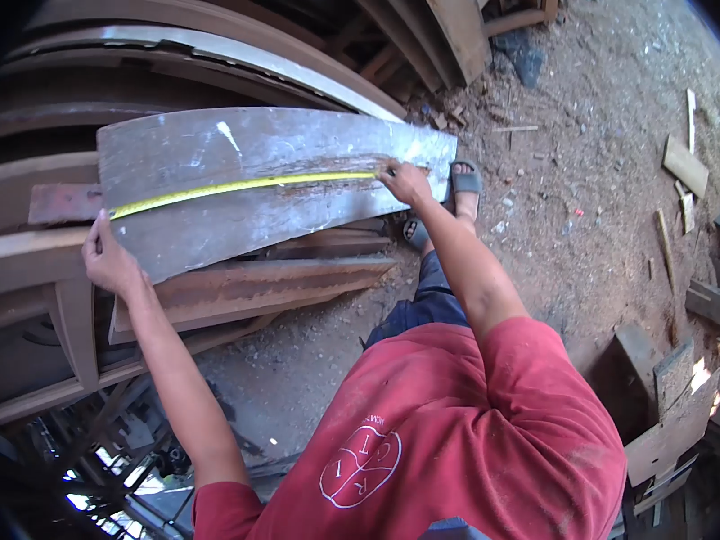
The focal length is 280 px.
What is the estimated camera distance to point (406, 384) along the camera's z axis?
32.5 centimetres

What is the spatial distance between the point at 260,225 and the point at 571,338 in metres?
1.546

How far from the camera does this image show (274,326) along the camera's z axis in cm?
180.7

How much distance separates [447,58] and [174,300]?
1026 mm

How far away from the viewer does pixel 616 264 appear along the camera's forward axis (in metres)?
0.925

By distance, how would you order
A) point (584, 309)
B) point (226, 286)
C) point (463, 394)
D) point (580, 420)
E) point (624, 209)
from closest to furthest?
point (580, 420) < point (463, 394) < point (226, 286) < point (624, 209) < point (584, 309)

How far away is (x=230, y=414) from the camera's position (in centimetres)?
275.7

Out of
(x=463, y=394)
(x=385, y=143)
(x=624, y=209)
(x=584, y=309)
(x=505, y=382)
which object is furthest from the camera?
(x=584, y=309)

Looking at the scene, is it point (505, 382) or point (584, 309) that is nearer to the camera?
point (505, 382)

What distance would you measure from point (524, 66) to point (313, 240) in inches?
42.70

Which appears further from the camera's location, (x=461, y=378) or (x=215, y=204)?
(x=215, y=204)

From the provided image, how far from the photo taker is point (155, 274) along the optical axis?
1.249 ft

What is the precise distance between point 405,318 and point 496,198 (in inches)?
31.07

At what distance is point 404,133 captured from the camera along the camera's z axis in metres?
0.734

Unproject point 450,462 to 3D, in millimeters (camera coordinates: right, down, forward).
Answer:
(70, 150, 170)

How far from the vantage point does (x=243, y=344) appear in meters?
1.995

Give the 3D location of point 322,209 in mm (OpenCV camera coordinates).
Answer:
(-87, -141, 628)

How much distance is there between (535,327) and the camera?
0.884 feet

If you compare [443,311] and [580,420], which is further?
[443,311]

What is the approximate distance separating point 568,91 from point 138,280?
1.465 metres

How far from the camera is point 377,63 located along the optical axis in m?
0.769

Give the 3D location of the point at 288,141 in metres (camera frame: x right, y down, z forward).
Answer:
(-0.138, -0.250, 0.485)

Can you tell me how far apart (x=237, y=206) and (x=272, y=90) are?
1.007 ft
